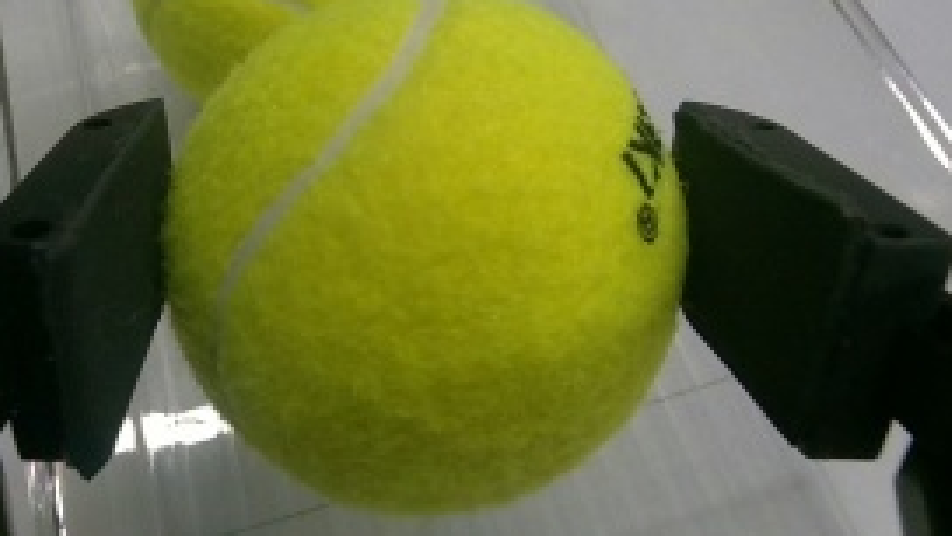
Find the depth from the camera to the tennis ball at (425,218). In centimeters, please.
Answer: Roughly 8 cm from the viewpoint.
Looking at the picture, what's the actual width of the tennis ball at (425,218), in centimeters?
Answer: About 7 cm.
